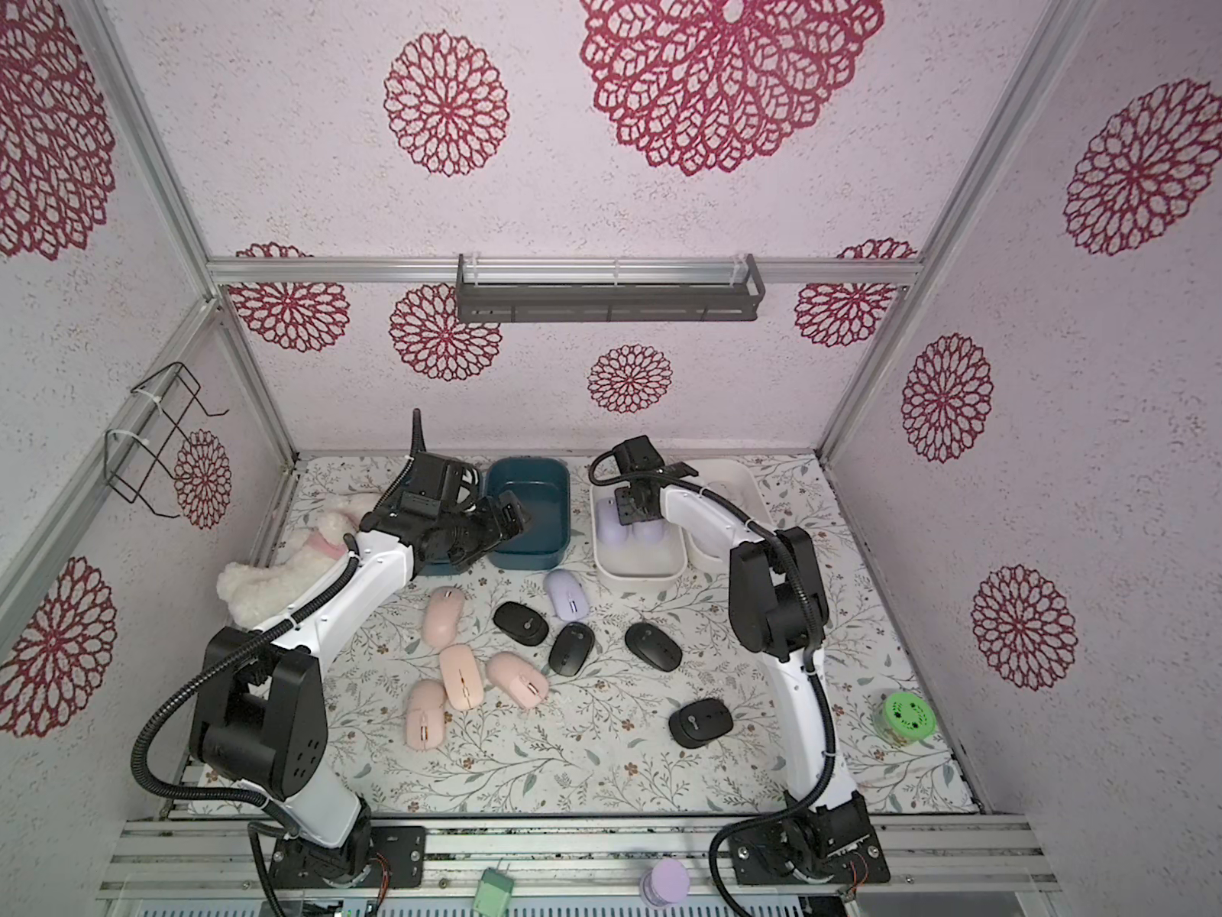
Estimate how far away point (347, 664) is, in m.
0.935
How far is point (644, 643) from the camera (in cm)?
93.0
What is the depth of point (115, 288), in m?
0.764
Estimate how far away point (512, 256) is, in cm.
93.9
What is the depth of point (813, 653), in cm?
64.5
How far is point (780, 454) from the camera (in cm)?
124.8
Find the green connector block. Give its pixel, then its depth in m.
(494, 890), 0.711 m
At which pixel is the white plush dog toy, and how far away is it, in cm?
(235, 582), 95.3 cm
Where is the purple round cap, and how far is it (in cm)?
(665, 881), 65.9 cm
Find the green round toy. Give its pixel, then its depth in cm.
(906, 717), 83.0 cm
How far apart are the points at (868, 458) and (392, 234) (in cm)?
99.6
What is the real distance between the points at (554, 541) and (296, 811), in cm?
62.2
